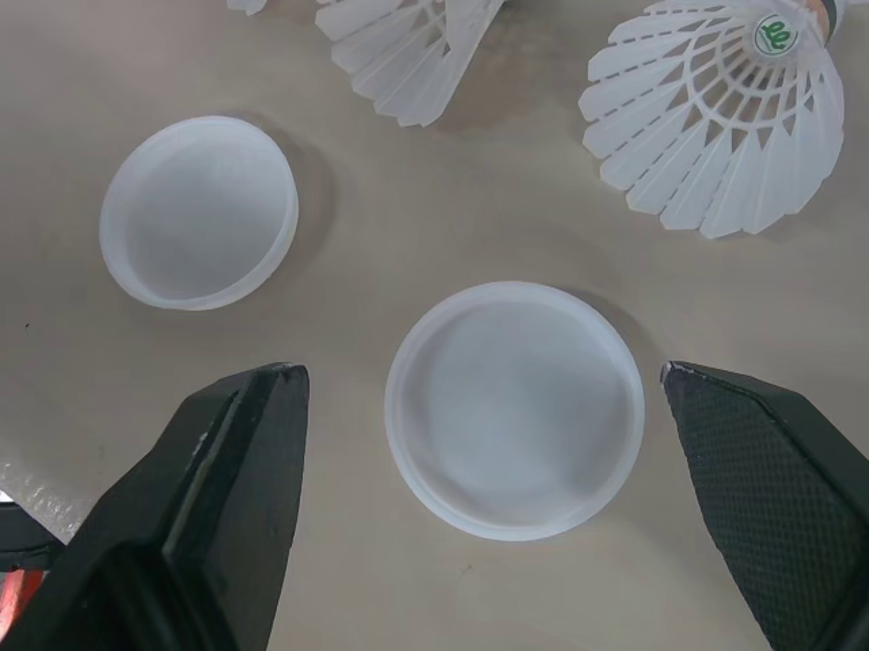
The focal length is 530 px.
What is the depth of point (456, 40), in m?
0.178
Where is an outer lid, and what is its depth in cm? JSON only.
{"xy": [515, 408], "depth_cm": 13.8}
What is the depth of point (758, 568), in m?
0.073
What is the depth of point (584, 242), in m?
0.151
